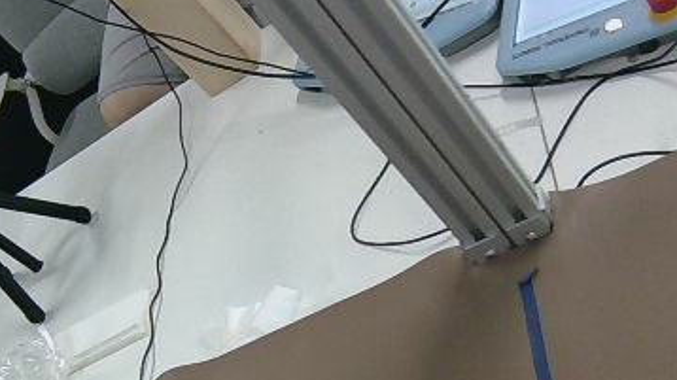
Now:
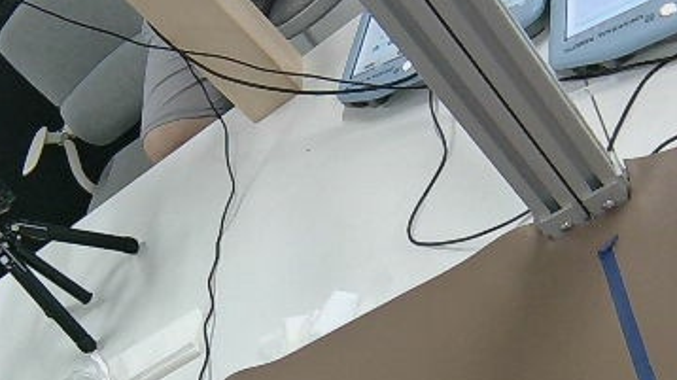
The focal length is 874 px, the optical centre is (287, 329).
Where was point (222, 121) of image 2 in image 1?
[176, 94]
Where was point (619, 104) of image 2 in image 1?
[560, 118]
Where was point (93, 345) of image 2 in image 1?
[41, 316]
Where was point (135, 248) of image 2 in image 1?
[87, 218]
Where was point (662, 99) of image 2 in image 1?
[601, 117]
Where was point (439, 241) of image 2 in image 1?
[380, 241]
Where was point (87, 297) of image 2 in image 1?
[38, 266]
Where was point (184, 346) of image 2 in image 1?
[130, 327]
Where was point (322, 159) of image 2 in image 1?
[274, 143]
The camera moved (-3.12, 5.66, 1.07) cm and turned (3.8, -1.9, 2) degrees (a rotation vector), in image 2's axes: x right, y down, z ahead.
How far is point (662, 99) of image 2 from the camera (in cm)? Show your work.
Match in image 1: (601, 117)
Lens distortion: small
Corrected for the turn = (601, 117) rotated by (-3.8, 1.9, -2) degrees = (623, 164)
Shift in y = 164 - 99 = 65 px
Pixels from centre = 164 - 329 = -165 px
Depth = (focal length · move down - pixels from centre · move ahead) / shift = (874 · 5.66 - (-165) · 1.07) / 65 = (4946.84 - (-176.55)) / 65 = 5123.39 / 65 = 78.8 cm
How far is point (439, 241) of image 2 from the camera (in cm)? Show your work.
Match in image 1: (380, 241)
Lens distortion: small
Corrected for the turn = (380, 241) rotated by (-3.8, 1.9, -2) degrees = (407, 295)
Shift in y = 295 - 241 = 54 px
Pixels from centre = 295 - 329 = -34 px
Depth = (focal length · move down - pixels from centre · move ahead) / shift = (874 · 5.66 - (-34) · 1.07) / 54 = (4946.84 - (-36.38)) / 54 = 4983.22 / 54 = 92.3 cm
